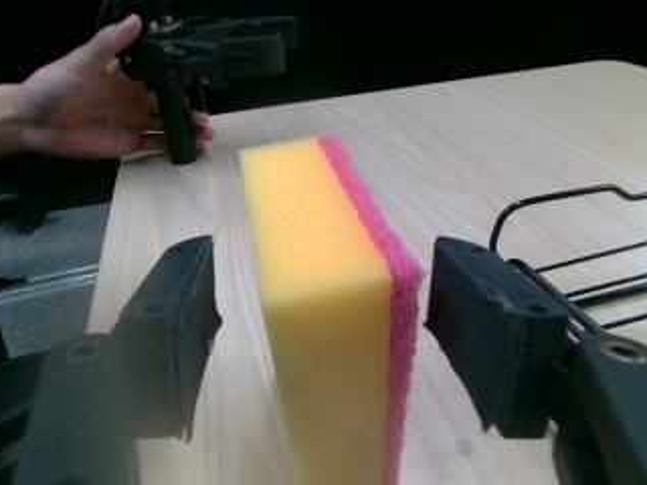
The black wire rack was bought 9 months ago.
Question: Along the viewing direction, how far away is point (286, 352)? Answer in a sentence.
Answer: Measured from the camera, point (286, 352) is 0.088 m away.

Question: how far the sponge at (316, 294) from point (415, 89)
Answer in a sentence.
Answer: In the real scene, the sponge at (316, 294) and point (415, 89) are separated by 0.481 m, point to point.

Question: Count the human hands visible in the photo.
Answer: One hand.

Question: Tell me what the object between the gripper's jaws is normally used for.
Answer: It is normally used for scrubbing and washing dishes or surfaces.

Question: Judging by depth only, is point (415, 89) nearer to the viewer than the sponge at (316, 294)? Write 1 for yes and 0 for no.
Answer: 0

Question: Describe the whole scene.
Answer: A yellow and pink sponge stands on a light wooden table between two dark gripper jaws. A black wire rack sits on the right side of the table. At the upper left, a hand is holding a black device against a dark background.

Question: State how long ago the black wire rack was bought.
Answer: 9 months ago.

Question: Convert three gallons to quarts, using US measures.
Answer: Three US gallons equal 12 quarts.

Question: If you measured straight from point (496, 93) to point (286, 352) with a ruler, what would you get? Answer in a sentence.
Answer: The Euclidean distance from point (496, 93) to point (286, 352) measures 0.482 m.

